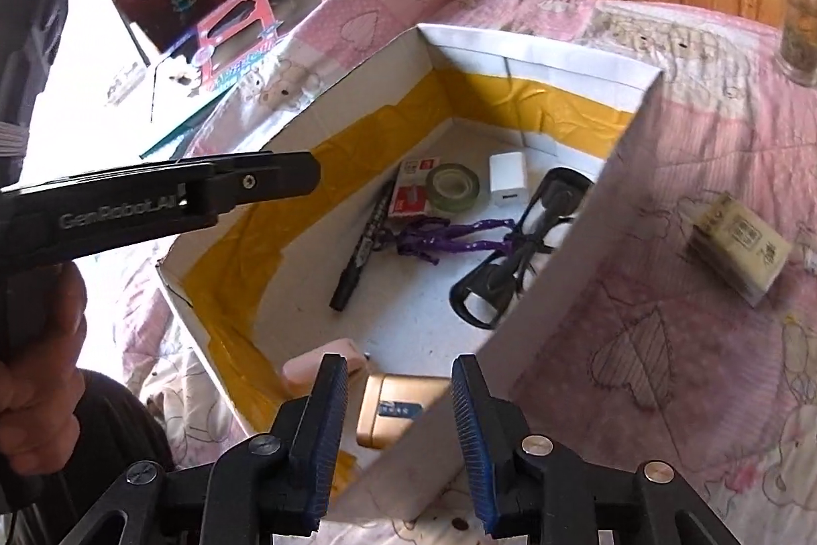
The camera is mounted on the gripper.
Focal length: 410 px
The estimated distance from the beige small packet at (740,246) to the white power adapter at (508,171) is 0.200 m.
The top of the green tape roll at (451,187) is 0.017 m above the bed.
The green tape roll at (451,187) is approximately 0.046 m in width.
